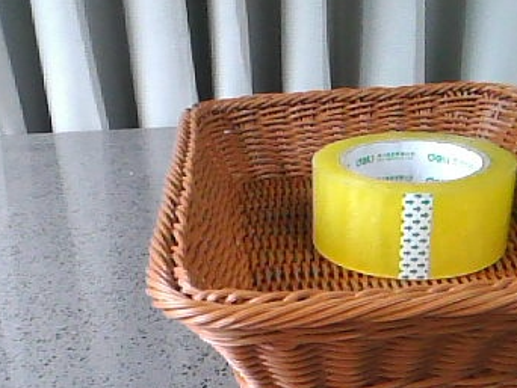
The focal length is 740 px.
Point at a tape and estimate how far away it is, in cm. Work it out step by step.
Pixel: (413, 204)
Opposite edges: (313, 205), (511, 205)
Span in pixels = 511 - 313 = 198 px
Physical span: about 10.5 cm
Distance from the camera = focal length * physical span / span in pixels = 740 * 10.5 / 198 = 39.2 cm
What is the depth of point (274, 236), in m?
0.458
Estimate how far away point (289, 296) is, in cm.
25.9
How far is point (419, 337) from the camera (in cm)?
26.6
